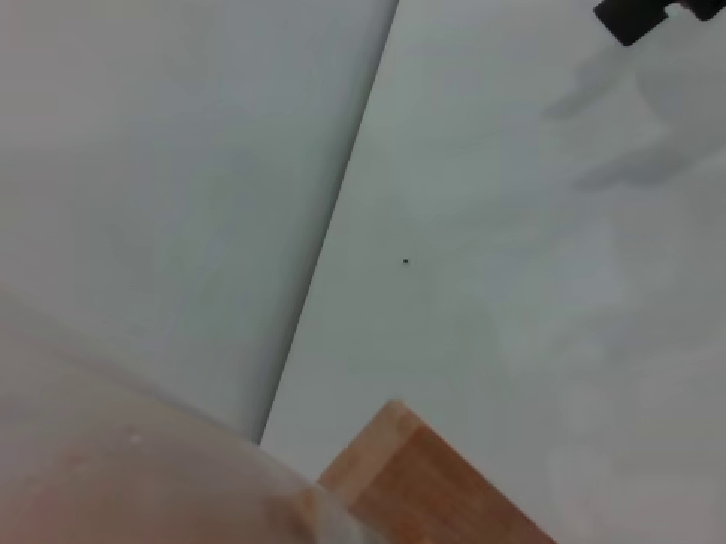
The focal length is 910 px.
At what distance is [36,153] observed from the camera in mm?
354

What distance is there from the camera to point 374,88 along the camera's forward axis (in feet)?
1.660

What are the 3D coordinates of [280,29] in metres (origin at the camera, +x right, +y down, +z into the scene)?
(-0.043, -0.126, 0.474)

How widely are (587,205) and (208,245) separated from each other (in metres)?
0.172

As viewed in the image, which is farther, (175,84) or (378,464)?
(175,84)

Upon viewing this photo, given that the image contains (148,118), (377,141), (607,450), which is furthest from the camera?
(377,141)

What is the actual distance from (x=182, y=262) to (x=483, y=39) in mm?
197

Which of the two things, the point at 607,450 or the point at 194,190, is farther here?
the point at 194,190

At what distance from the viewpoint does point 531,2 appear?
47.4cm

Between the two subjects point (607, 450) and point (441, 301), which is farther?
point (441, 301)

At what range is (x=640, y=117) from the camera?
402 millimetres

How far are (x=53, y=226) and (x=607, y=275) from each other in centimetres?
22.2

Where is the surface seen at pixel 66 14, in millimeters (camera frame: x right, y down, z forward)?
(-120, -104, 369)

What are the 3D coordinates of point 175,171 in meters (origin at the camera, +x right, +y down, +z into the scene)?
(-0.085, -0.046, 0.411)

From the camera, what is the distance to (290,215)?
47.2 cm

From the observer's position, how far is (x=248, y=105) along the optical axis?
17.81 inches

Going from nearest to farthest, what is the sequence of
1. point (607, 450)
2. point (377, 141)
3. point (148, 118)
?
point (607, 450) < point (148, 118) < point (377, 141)

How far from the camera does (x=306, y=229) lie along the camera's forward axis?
0.480 metres

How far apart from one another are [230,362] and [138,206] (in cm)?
8.8

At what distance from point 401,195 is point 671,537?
20.9 cm

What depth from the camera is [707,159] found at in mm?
375

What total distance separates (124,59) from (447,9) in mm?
194

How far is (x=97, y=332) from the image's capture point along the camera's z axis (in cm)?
37.2
